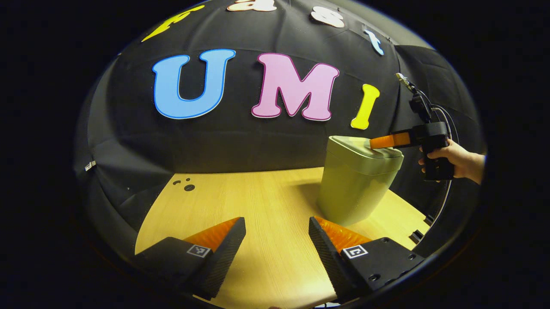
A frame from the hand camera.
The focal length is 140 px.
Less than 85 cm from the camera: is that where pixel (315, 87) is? yep
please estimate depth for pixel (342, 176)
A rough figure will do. 35 cm
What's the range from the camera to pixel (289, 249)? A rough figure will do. 29 cm
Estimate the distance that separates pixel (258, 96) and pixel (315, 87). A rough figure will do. 24 cm
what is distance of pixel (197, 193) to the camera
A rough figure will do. 49 cm
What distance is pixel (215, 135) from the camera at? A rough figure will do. 51 cm
